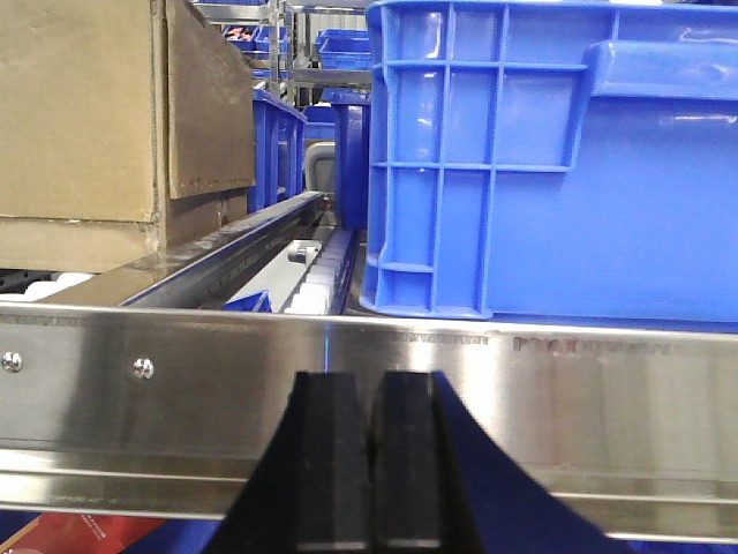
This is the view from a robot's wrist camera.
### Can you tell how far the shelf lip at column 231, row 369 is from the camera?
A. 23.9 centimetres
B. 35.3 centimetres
A

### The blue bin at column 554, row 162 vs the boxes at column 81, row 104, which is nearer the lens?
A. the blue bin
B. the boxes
A

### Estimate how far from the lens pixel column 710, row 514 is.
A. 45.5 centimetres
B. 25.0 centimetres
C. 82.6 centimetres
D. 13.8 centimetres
B

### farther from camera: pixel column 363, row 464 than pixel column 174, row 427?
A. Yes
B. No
B

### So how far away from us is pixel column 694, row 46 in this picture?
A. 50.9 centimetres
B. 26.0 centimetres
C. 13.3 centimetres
B

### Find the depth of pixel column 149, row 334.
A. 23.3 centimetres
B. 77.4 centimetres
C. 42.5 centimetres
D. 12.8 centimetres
A

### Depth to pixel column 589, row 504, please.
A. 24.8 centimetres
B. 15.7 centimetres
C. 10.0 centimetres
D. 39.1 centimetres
A

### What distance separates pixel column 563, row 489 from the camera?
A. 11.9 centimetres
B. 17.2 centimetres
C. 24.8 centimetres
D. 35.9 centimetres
C

